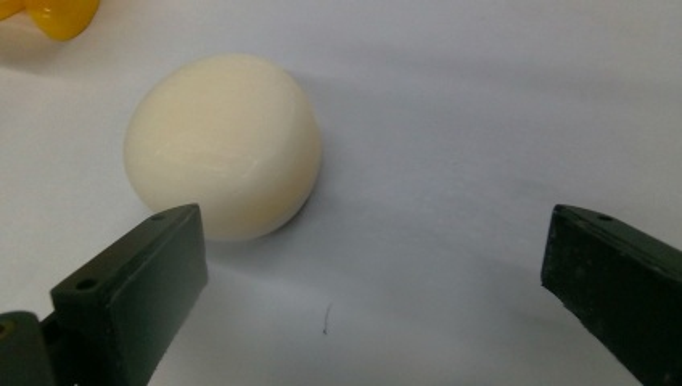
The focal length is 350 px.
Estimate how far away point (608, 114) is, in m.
0.136
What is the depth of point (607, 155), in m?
0.131
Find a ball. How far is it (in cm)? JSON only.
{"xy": [224, 145], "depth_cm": 11.1}
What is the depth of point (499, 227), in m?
0.127
